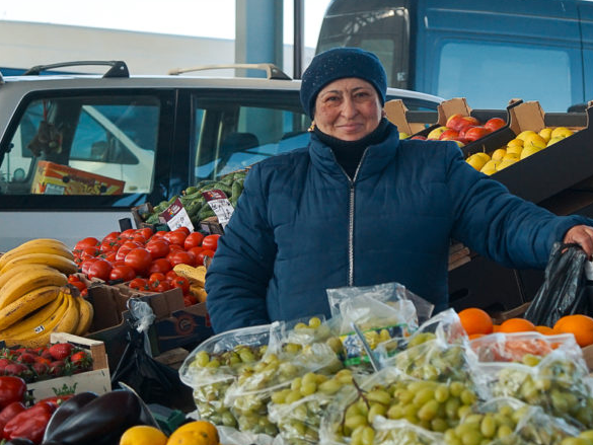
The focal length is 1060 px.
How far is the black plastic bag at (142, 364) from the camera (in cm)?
362.1
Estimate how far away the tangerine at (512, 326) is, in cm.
254.9
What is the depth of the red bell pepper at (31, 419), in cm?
268.4
